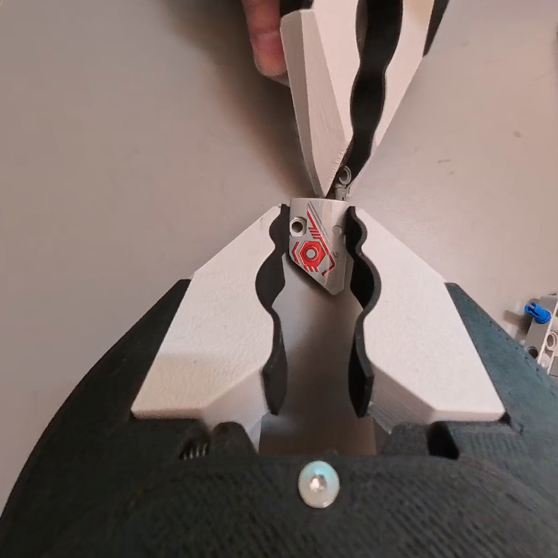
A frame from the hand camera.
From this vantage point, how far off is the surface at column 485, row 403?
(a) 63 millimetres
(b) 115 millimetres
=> a
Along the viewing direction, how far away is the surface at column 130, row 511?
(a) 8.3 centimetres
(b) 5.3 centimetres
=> b
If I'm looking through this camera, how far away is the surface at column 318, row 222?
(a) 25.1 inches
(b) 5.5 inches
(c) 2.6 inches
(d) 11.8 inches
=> b
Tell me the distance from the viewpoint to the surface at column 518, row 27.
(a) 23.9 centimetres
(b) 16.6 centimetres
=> b
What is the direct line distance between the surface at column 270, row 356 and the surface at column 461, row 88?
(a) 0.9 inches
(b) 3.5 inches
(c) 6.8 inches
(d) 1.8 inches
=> c
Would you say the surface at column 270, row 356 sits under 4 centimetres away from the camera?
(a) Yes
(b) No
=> b
